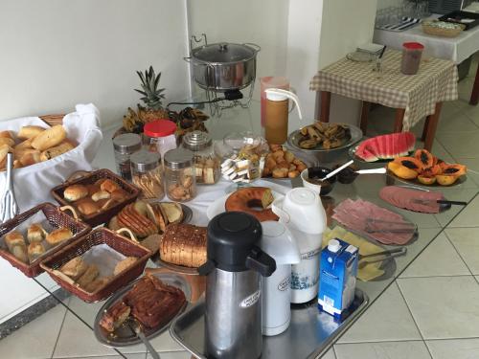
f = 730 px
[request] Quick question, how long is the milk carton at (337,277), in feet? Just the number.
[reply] 0.6
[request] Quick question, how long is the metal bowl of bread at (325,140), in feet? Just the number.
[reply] 0.8
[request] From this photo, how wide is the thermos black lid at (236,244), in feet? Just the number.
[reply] 0.5
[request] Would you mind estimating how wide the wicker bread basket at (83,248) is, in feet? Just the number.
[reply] 0.6
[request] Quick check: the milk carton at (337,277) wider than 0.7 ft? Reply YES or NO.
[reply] NO
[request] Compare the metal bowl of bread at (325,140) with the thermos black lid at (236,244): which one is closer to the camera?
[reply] thermos black lid
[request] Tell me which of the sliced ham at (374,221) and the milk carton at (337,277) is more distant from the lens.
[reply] sliced ham
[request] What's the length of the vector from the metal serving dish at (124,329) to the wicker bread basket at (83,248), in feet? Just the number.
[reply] 0.9
